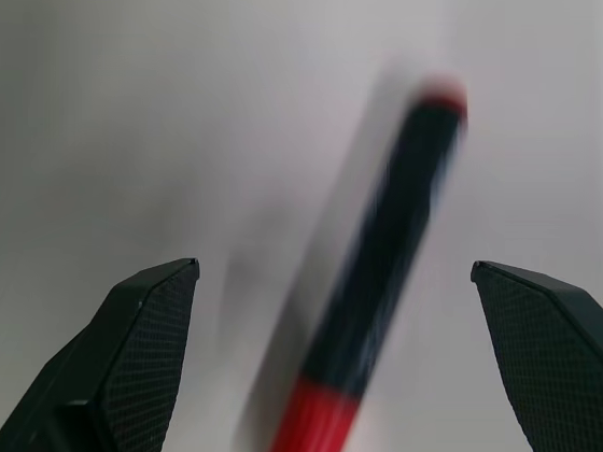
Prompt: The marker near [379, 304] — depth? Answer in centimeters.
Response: 12.3 centimeters, roughly.

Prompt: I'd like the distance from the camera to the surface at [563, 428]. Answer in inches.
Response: That's 2.7 inches.

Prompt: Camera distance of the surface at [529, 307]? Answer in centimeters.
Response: Its depth is about 7.8 centimeters.

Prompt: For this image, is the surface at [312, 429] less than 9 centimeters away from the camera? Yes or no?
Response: No.

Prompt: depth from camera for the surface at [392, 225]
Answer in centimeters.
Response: Approximately 13.0 centimeters.

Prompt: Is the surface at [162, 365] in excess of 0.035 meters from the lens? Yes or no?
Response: Yes.

